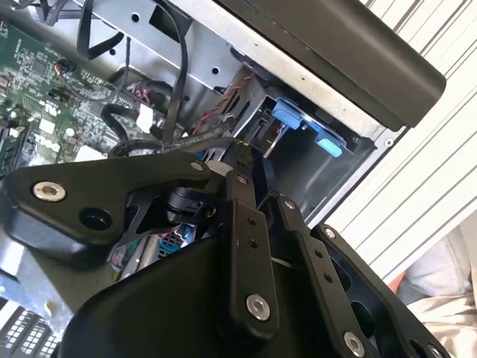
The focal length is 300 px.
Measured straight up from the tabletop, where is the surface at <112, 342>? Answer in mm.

279 millimeters

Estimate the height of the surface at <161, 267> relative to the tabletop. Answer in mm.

259 millimeters

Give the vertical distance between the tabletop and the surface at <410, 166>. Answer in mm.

0 millimeters

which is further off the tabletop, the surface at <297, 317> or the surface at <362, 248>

the surface at <297, 317>

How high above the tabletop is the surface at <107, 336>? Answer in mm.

278 millimeters

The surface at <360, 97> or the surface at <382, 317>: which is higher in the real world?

the surface at <382, 317>

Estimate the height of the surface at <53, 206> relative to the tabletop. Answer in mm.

256 millimeters

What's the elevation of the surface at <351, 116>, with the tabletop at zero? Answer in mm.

167 millimeters

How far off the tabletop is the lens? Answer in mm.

313 millimeters

